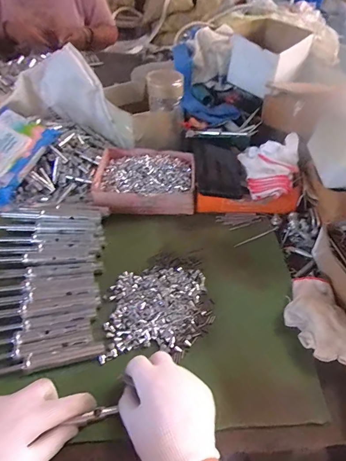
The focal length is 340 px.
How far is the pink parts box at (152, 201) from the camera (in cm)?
63.0
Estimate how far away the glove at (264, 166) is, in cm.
60.7
